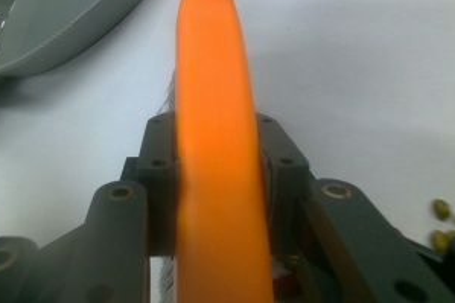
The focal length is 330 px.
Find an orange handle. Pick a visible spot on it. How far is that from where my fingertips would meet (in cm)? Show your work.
Where the fingertips would meet: at (206, 139), depth ≈ 11.2 cm
Orange handle: at (222, 261), depth ≈ 7.0 cm
Ahead = object depth - fingertip depth = 7.0 - 11.2 = -4.2 cm
Right of the fingertips ≈ 0.0 cm
Down from the fingertips ≈ 2.4 cm
Straight-line distance = √(ahead² + right² + down²) = √((-4.2)² + 0.0² + 2.4²) = 4.8 cm
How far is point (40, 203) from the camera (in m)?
0.18
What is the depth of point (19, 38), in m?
0.28
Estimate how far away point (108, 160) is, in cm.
17.6
